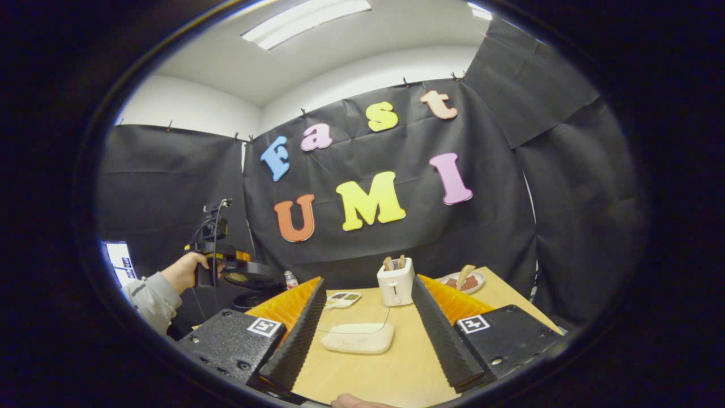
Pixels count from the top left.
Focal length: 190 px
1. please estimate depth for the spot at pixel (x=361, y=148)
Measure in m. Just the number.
1.045
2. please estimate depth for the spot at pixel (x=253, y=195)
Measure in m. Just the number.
1.178
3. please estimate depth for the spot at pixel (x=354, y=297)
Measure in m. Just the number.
0.738
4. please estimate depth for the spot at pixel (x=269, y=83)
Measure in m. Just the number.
1.620
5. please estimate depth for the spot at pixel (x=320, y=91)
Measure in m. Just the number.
1.600
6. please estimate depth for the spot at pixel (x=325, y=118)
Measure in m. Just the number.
1.136
